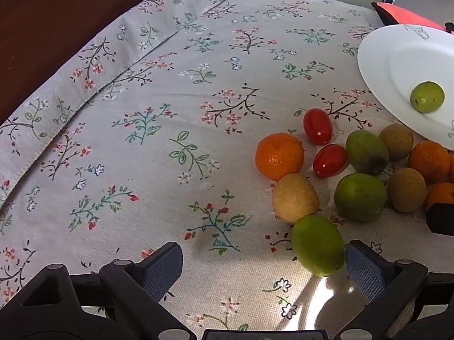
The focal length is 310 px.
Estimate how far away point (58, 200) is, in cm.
19.5
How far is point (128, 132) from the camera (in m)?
0.234
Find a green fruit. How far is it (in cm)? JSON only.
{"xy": [319, 244], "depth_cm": 15.8}
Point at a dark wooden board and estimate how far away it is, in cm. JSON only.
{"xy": [37, 9], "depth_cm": 19.3}
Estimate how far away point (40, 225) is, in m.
0.180
